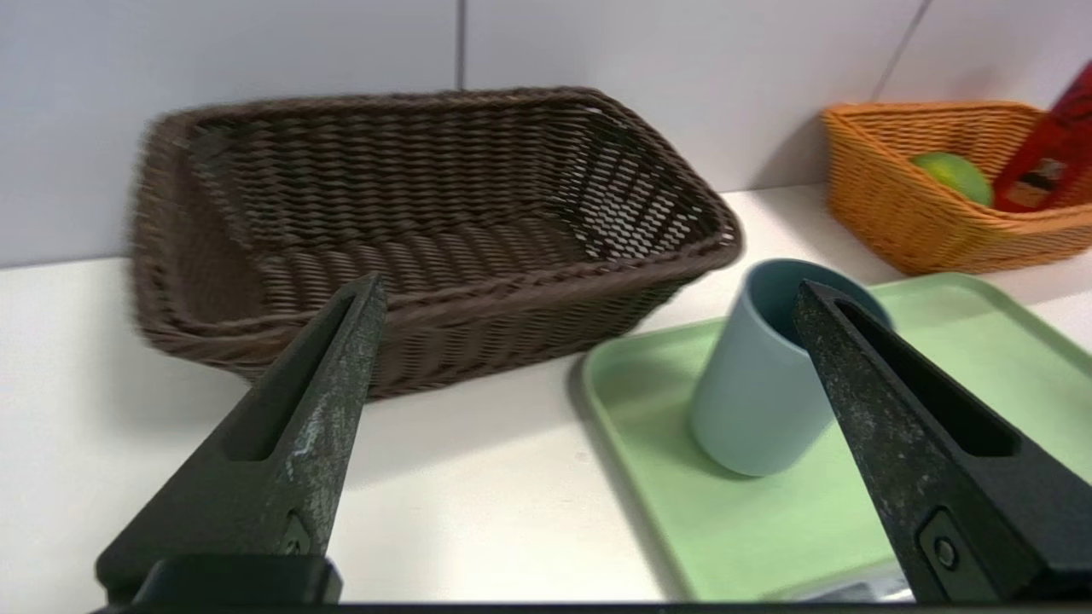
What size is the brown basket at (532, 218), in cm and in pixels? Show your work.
True span ≈ 29.1 cm
Edge pixels: (133, 256), (739, 231)
Span in pixels = √((739 - 133)² + (256 - 231)²) = 607 px
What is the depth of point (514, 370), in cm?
34.1
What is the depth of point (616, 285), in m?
0.264
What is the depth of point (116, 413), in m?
0.288
